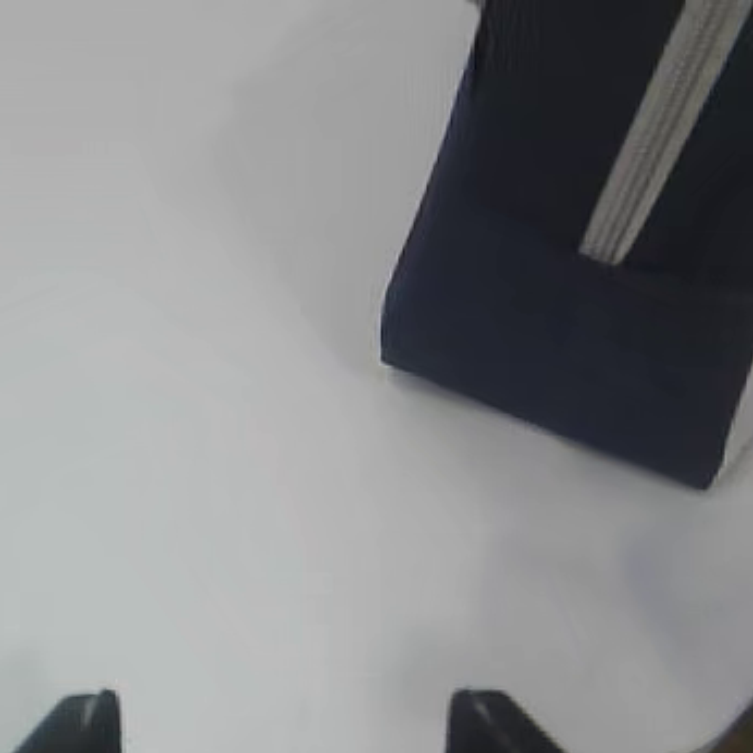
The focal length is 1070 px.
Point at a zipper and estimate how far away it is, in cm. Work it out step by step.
Pixel: (706, 33)
Opposite edges: (638, 113), (687, 136)
Size in the image = sqrt((687 - 638)^2 + (136 - 113)^2) = 54 px
Real size ≈ 1.5 cm
Distance from the camera = focal length * real size / size in the image = 1070 * 1.5 / 54 = 29.7 cm
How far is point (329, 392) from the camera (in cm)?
45.8
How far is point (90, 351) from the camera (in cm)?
47.9
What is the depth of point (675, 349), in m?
0.357
